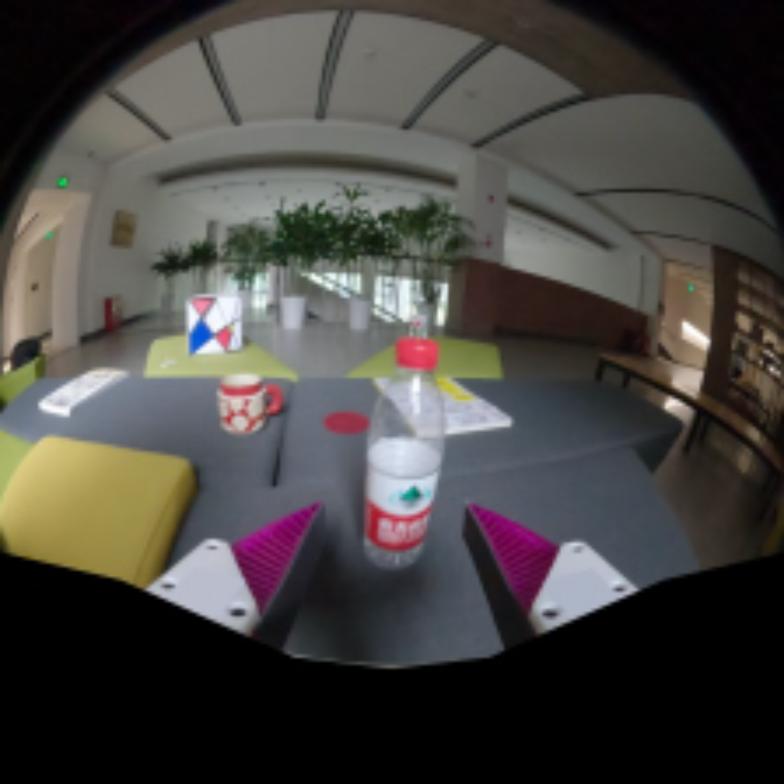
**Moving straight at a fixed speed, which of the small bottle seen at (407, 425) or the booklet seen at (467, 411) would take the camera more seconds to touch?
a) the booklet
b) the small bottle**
a

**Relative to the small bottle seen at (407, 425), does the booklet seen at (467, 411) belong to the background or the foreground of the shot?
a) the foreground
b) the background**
b

